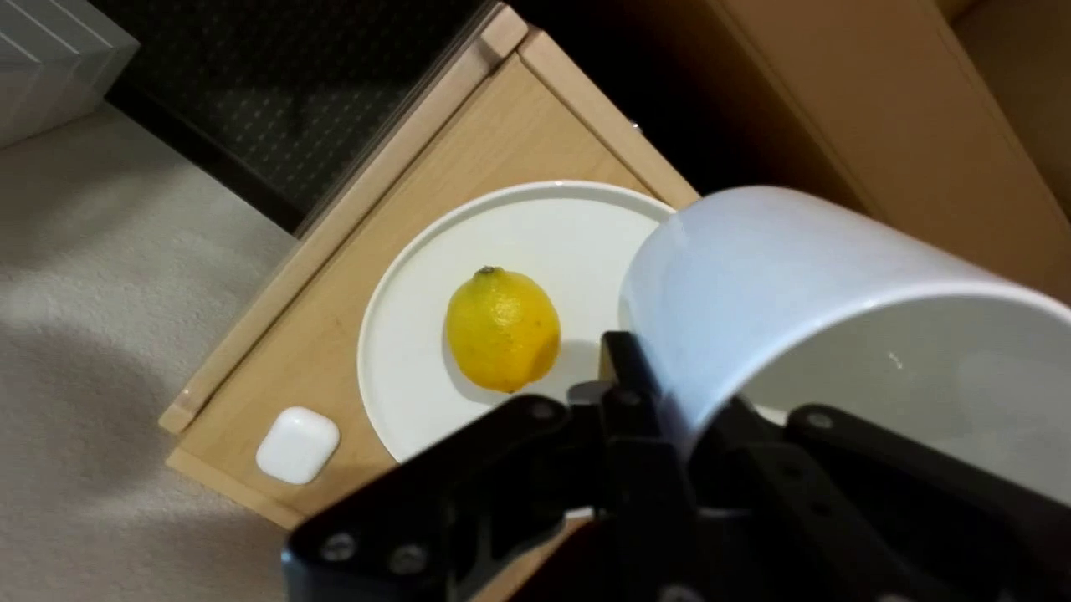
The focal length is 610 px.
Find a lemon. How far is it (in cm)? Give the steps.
Pixel: (504, 329)
Endpoints: (473, 275), (529, 381)
Size in pixels = sqrt((529 - 473)^2 + (381 - 275)^2) = 120 px
Actual size ≈ 6.8 cm
Distance from the camera = focal length * actual size / size in pixels = 610 * 6.8 / 120 = 34.6 cm
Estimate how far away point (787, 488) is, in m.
0.093
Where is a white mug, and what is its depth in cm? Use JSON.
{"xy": [793, 308], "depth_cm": 11.9}
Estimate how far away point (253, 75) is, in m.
1.002
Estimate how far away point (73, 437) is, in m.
0.527
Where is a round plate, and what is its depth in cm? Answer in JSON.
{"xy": [559, 231], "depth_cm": 37.4}
